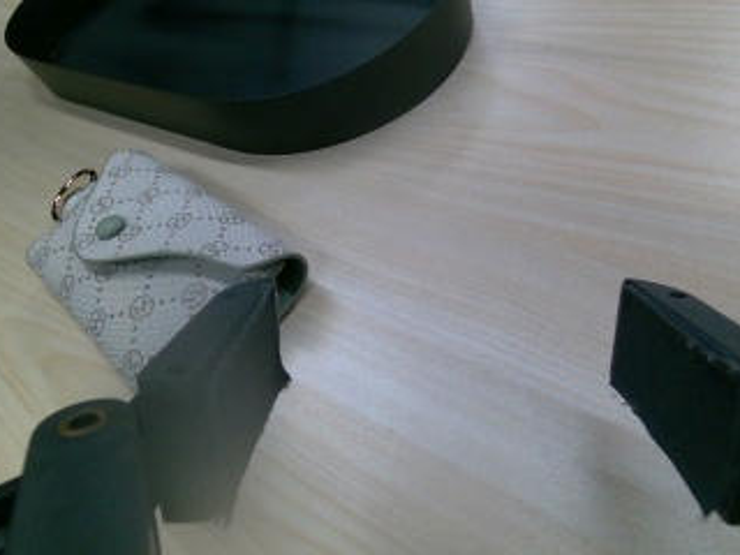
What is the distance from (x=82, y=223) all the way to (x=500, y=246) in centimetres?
14.8

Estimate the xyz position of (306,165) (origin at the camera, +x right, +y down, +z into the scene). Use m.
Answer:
(-0.026, -0.047, 0.213)

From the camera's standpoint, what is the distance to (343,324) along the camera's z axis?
0.539 ft

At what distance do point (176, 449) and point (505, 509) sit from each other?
8.6 centimetres

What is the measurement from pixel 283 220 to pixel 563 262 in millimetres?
105

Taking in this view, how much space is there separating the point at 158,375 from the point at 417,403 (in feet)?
0.293

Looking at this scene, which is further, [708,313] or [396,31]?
[396,31]

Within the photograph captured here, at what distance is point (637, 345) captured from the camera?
87 millimetres

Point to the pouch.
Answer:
[160, 271]

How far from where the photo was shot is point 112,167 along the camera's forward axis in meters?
0.204

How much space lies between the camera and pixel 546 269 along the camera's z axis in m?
0.154

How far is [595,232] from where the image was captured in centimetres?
15.6

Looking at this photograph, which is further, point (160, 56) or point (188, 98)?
point (160, 56)

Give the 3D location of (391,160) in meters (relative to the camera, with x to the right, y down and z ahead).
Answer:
(0.009, -0.046, 0.199)

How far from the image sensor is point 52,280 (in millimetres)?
188

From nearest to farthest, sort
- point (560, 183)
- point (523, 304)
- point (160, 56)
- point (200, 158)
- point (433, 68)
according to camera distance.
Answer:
point (523, 304) < point (560, 183) < point (433, 68) < point (200, 158) < point (160, 56)

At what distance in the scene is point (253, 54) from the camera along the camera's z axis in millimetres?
270

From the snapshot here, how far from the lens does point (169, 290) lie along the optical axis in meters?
0.164
